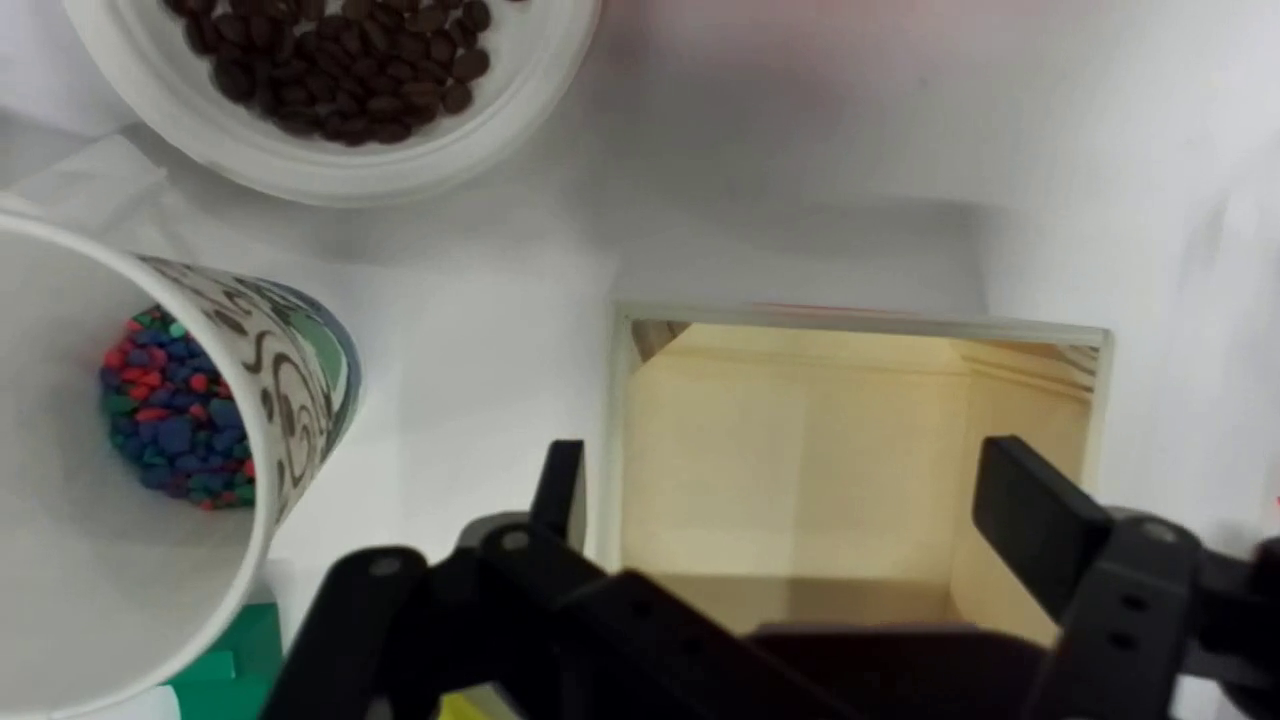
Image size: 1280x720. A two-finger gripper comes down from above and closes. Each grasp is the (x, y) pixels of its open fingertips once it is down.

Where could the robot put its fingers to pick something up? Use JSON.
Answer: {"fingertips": [[818, 358], [824, 274]]}

